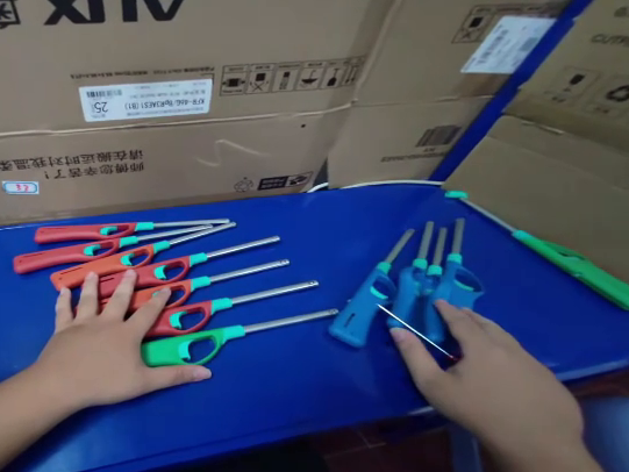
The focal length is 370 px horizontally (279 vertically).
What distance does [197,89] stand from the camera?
1.292ft

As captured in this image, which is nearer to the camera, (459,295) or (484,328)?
(484,328)

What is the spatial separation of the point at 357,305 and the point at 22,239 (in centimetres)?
42.9

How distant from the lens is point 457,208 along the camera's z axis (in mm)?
688

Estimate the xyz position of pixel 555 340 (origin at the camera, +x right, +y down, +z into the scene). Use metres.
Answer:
(0.263, 0.167, 0.602)

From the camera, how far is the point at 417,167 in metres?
0.734

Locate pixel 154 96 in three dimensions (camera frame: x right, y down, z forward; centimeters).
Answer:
(-16.5, -20.2, 37.5)

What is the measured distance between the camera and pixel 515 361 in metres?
0.356

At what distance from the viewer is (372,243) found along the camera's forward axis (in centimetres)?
55.5

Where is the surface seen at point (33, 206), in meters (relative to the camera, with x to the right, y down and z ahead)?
(-0.362, -0.056, 0.406)

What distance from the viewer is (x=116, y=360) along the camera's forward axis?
0.261 meters

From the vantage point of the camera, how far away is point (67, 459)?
23.3 centimetres

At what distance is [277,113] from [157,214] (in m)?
0.236

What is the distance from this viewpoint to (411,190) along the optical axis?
72.9 centimetres

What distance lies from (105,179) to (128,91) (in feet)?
0.492

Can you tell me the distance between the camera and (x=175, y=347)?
32.9 cm

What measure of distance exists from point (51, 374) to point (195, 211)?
366mm

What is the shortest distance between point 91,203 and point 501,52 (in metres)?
0.574

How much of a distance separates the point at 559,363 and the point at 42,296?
0.622 meters
